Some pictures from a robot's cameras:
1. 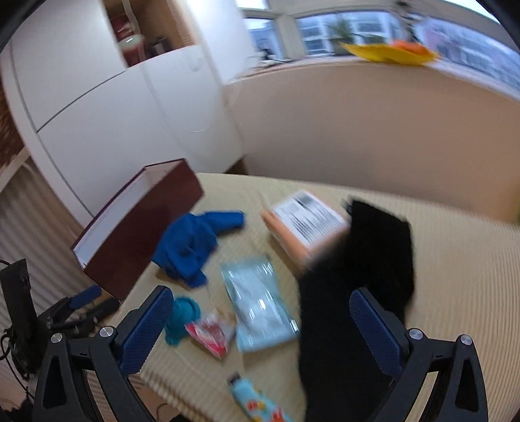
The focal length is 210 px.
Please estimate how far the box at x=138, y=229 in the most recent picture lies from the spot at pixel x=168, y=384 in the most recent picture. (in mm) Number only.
262
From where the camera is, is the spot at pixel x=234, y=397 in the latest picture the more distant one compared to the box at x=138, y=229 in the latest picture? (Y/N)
N
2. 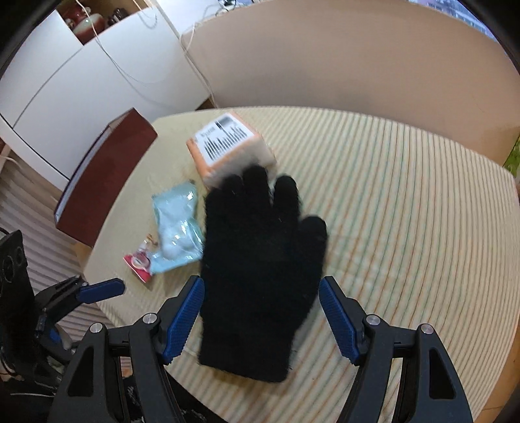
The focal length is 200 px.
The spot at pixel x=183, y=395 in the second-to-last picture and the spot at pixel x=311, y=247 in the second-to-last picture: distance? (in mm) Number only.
246
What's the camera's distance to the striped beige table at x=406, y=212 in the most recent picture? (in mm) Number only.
150
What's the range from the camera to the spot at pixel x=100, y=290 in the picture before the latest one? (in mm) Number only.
217
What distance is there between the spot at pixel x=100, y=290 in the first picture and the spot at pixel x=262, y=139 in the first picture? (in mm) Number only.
696
